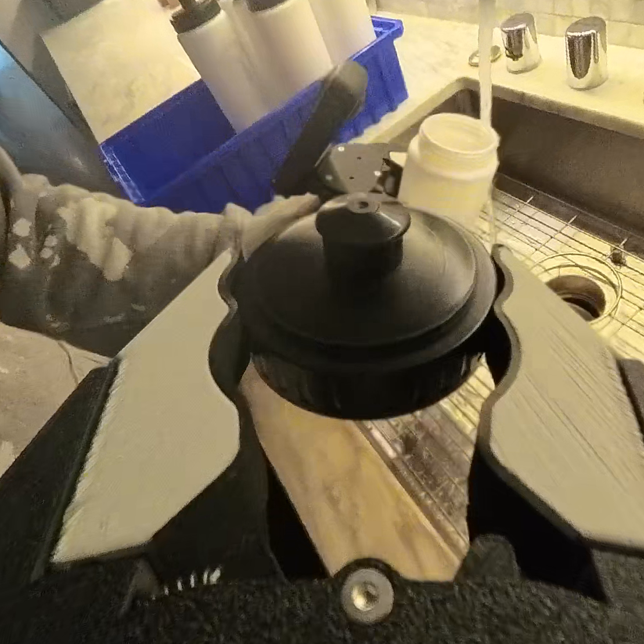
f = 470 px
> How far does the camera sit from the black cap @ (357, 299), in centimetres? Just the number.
10.6
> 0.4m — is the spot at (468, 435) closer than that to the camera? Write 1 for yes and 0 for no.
0
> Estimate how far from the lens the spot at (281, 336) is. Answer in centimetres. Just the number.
10.7
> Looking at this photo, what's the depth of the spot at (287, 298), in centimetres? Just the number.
11.0
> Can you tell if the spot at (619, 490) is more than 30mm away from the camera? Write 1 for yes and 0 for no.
1
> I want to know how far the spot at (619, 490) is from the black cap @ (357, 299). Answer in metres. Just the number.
0.061
